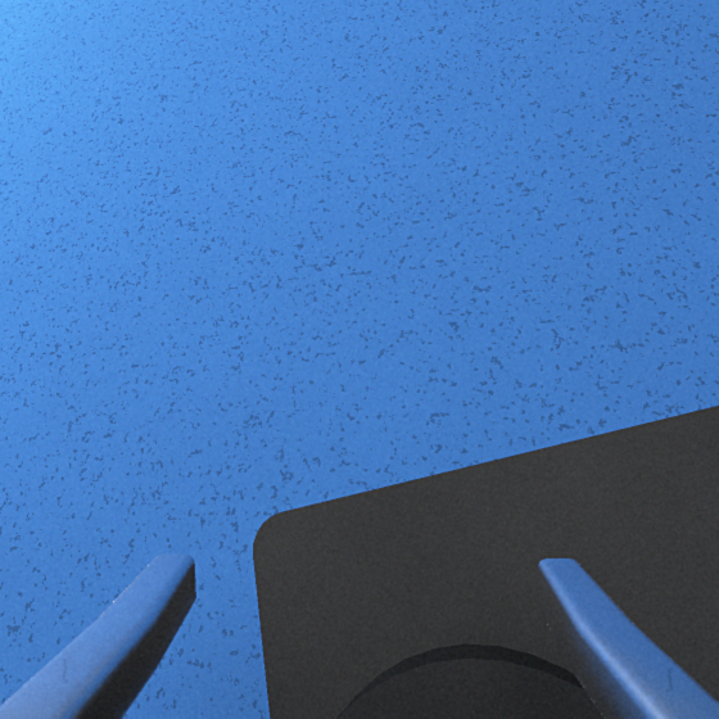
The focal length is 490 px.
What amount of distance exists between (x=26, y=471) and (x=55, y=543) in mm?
36

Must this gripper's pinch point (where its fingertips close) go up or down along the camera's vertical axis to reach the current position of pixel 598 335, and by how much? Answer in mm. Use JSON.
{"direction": "up", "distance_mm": 59}

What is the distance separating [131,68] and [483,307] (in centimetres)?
26.4

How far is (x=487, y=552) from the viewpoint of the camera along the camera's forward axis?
0.159 m

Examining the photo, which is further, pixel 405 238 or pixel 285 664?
pixel 405 238

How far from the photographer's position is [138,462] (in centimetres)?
19.7

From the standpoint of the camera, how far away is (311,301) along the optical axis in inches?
8.23

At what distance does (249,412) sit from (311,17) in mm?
233

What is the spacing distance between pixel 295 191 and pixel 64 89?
0.188 m

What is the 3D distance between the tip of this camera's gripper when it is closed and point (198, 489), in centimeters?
9.9

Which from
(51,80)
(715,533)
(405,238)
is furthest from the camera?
(51,80)

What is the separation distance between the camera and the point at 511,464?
16.8 cm

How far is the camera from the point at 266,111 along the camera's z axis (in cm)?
25.8

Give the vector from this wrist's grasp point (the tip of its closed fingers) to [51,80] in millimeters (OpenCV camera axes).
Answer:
(-195, -226, 198)

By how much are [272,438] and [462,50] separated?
0.694ft

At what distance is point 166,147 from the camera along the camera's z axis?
0.264m

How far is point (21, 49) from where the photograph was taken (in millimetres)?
330

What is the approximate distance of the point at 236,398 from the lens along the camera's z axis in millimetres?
199

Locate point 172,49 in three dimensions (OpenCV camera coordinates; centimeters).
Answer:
(-11.2, -18.7, 29.5)

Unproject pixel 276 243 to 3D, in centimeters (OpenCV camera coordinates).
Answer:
(-3.8, -5.3, 22.4)

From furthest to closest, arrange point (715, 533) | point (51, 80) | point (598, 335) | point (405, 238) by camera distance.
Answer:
point (51, 80), point (405, 238), point (598, 335), point (715, 533)

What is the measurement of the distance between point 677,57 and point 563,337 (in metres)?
0.146

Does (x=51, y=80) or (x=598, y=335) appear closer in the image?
(x=598, y=335)

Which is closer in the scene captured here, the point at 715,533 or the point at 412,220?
the point at 715,533

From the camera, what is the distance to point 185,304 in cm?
22.2

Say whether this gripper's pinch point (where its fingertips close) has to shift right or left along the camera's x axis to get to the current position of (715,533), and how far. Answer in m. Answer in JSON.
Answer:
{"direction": "right", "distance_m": 0.107}

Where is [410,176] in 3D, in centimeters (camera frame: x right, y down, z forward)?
(2.3, -8.3, 22.3)
